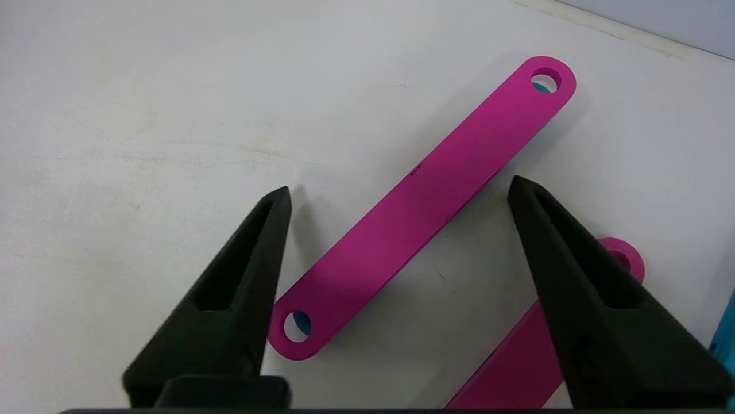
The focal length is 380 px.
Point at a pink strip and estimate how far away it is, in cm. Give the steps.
Location: (343, 280)
Edge pixels: (275, 348), (563, 64)
Apparent size = √((563 − 275)² + (348 − 64)²) = 404 px
Real size ≈ 13.0 cm
Distance = focal length × real size ÷ apparent size = 380 × 13.0 ÷ 404 = 12.2 cm
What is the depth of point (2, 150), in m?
0.149
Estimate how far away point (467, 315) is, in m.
0.117
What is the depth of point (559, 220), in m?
0.103
